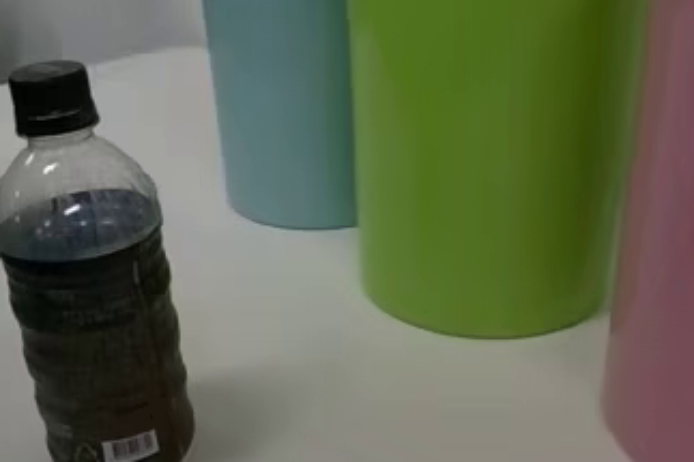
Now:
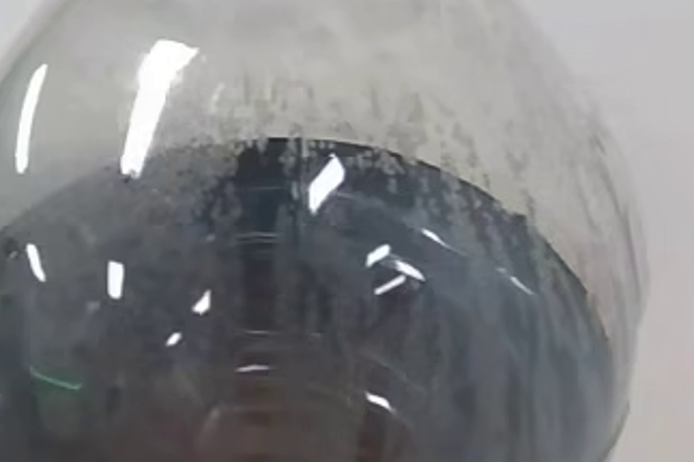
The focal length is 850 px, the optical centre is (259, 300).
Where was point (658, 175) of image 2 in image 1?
out of view
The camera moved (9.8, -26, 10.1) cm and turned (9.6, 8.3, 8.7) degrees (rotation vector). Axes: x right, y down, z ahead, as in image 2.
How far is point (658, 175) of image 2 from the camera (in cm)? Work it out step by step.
Match in image 1: out of view, so can't triangulate
Depth ≈ 32.6 cm
